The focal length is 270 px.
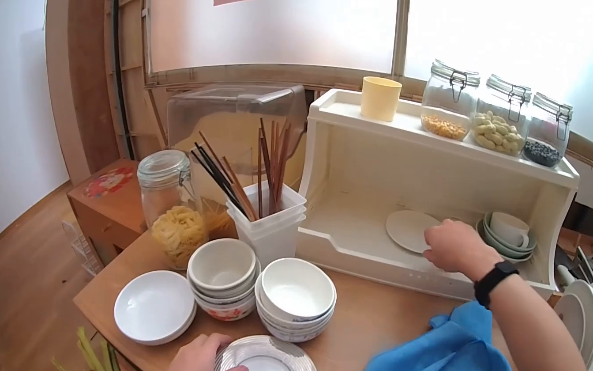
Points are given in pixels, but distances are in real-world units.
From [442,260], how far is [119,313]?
1.666 feet

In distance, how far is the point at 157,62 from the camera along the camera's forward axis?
2.835ft

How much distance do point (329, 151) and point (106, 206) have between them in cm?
82.0

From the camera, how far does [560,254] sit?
0.443 m

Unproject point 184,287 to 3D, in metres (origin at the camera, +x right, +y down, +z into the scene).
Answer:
(-0.189, 0.165, 0.402)

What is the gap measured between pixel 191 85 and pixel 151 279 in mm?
609

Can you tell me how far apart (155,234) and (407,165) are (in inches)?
22.21

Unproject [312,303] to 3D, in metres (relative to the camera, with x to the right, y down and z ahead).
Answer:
(0.022, 0.168, 0.360)

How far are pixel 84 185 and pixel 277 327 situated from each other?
1152 millimetres

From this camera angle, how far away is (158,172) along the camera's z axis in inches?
16.26

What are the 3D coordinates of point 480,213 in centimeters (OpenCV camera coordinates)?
(46.2, 6.1, 56.8)

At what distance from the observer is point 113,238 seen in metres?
0.846

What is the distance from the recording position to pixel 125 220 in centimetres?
76.6

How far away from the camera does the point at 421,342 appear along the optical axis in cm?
29.5

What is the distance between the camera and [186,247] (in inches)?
18.05

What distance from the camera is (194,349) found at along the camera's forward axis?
283 mm

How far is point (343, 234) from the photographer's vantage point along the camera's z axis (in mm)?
544

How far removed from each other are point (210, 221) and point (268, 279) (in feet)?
0.657
